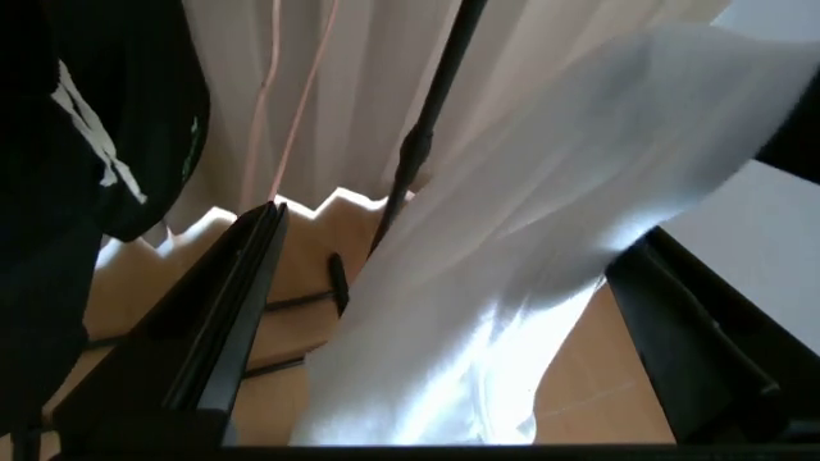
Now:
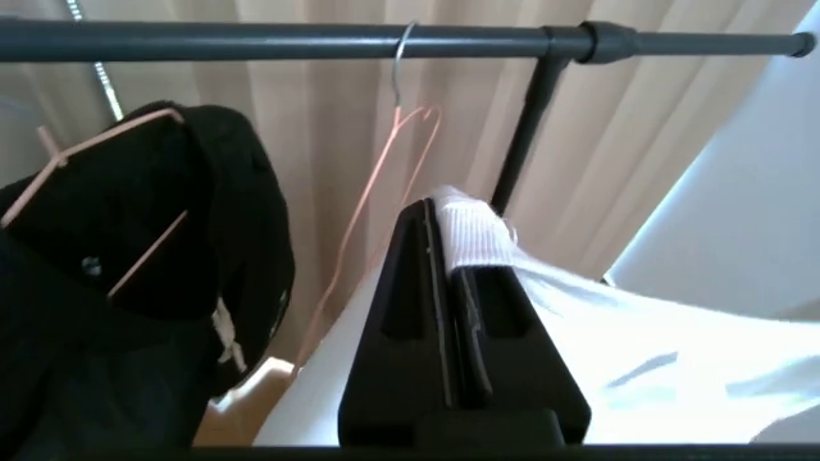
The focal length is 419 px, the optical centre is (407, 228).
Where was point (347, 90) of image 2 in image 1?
out of view
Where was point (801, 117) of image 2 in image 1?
out of view
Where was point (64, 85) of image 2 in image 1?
out of view
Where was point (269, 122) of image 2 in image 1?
out of view
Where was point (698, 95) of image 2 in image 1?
out of view
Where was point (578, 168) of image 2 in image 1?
[581, 20]
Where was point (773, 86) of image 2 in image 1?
out of view
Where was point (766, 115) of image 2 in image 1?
out of view
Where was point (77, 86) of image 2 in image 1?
out of view
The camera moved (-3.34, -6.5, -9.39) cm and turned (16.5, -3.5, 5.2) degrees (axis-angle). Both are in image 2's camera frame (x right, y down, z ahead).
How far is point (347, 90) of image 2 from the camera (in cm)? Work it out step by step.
Same point in image 1: out of view, so can't triangulate
Depth by eye: about 75.1 cm
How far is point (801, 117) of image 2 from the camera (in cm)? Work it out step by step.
Same point in image 1: out of view, so can't triangulate
Depth by eye: about 100.3 cm
